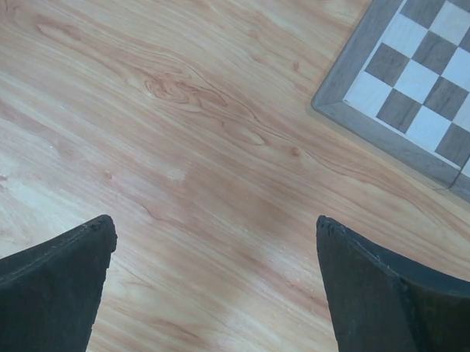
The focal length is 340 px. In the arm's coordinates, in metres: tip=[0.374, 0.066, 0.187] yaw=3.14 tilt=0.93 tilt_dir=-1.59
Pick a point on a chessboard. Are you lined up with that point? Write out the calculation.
Chessboard: at (441, 85)
Going straight down, the gripper lands at: (219, 213)
Gap right in the picture: about 0.199 m
Gap up in the picture: about 0.112 m
Picture right, in the arm's axes = (cos(yaw), sin(yaw)) = (cos(3.14), sin(3.14)) = (-1.000, 0.002)
Picture up, in the arm's axes = (-sin(yaw), cos(yaw)) = (-0.002, -1.000)
Move = gap right * picture right + gap up * picture up = 0.199 * (-1.000, 0.002) + 0.112 * (-0.002, -1.000) = (-0.199, -0.112) m
Target = tip + move = (0.374, 0.066) + (-0.199, -0.112) = (0.175, -0.046) m
Length of the move = sqrt((-0.199)^2 + (-0.112)^2) = 0.228 m
Lined up (within 0.02 m)? 0.228 >= 0.02, so no
